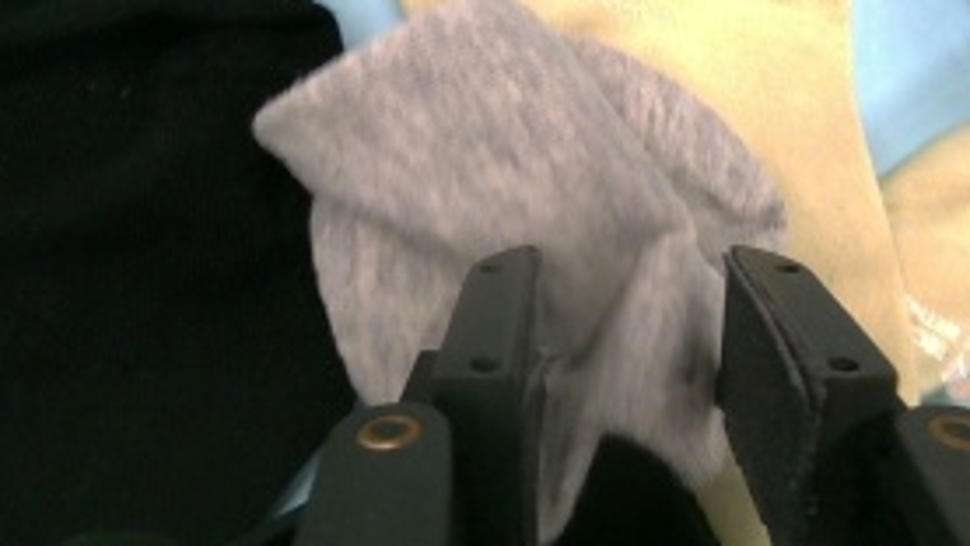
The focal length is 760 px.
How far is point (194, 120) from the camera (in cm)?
12.1
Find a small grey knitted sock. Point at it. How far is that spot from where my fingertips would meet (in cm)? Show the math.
Where the fingertips would meet: pixel (625, 313), depth ≈ 11.4 cm
Small grey knitted sock: pixel (485, 134), depth ≈ 10.0 cm
Ahead = object depth − fingertip depth = 10.0 − 11.4 = -1.4 cm
Right of the fingertips ≈ -2.0 cm
Down from the fingertips ≈ -2.4 cm
Total distance = √(ahead² + right² + down²) = √((-1.4)² + (-2.0)² + (-2.4)²) = 3.4 cm
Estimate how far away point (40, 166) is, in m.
0.120
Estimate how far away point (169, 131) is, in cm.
12.0
